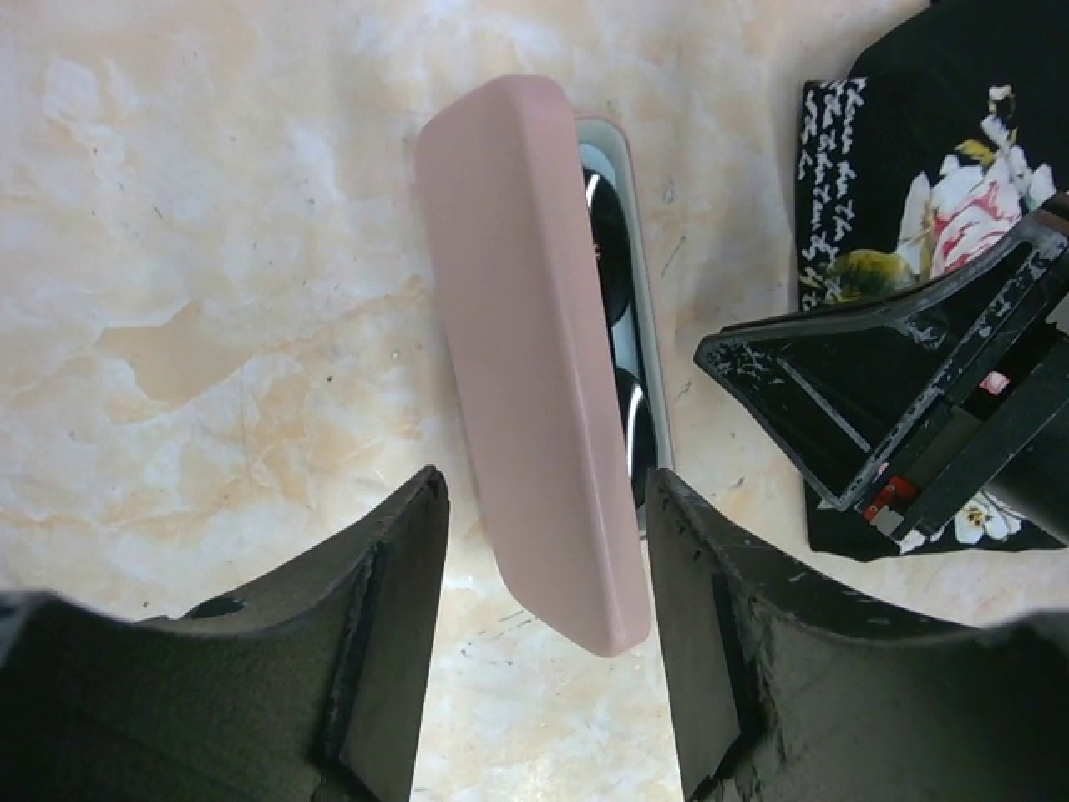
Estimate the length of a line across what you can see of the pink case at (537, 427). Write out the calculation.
True size ≈ 15.6 cm
Endpoints: (485, 85), (570, 636)
Size in the image = √((570 - 485)² + (636 - 85)²) = 558 px
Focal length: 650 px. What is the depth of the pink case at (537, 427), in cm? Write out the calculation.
Depth = focal length · true size / size in the image = 650 · 15.6 / 558 = 18.2 cm
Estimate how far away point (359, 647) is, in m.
0.083
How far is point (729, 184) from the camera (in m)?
0.271
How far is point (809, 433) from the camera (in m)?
0.225
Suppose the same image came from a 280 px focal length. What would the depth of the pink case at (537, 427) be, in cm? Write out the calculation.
Depth = focal length · true size / size in the image = 280 · 15.6 / 558 = 7.8 cm
